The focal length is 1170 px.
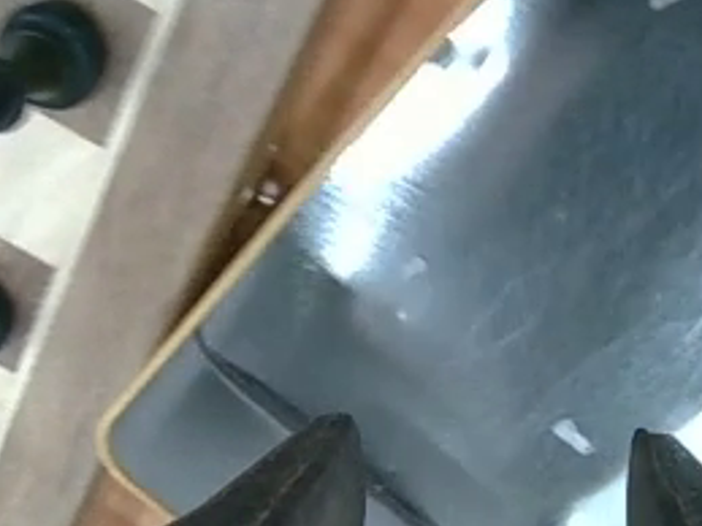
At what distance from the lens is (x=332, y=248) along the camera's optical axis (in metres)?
0.254

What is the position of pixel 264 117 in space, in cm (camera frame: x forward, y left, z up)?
(22.1, 1.5, 2.7)

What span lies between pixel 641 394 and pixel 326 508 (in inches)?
5.64

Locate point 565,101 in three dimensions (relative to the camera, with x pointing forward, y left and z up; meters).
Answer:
(0.225, -0.042, 0.031)

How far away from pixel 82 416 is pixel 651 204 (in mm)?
132

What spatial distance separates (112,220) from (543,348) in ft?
0.305

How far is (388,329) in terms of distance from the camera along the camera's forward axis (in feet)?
0.853

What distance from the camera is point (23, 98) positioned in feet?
0.693

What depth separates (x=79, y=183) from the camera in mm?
239

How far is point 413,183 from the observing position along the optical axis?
0.793 ft

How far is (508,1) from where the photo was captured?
21.9 cm

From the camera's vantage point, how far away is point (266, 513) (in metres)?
0.111

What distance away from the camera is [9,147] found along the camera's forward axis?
0.786ft

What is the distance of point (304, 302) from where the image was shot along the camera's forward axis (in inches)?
10.32

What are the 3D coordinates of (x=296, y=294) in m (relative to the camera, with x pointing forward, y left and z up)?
(0.262, 0.011, -0.007)

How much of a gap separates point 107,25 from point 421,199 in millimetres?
69

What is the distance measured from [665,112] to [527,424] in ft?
0.263
